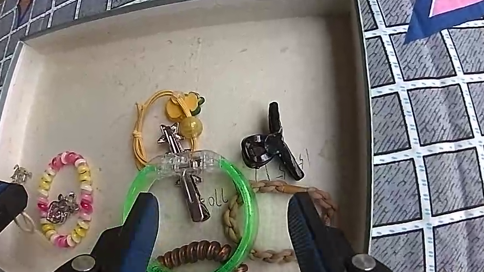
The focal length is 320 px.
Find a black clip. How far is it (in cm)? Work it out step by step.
Location: (260, 149)
Endpoints: (242, 157), (284, 141)
Size in pixels = sqrt((284 - 242)^2 + (157 - 141)^2) = 45 px
True size ≈ 2.5 cm
Distance from the camera = focal length * true size / size in pixels = 320 * 2.5 / 45 = 17.8 cm
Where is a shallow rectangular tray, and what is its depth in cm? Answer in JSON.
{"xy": [249, 46], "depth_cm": 20.8}
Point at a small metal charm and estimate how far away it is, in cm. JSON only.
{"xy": [62, 208], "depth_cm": 21.8}
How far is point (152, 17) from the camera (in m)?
0.222
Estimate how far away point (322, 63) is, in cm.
18.8
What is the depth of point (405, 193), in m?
0.151
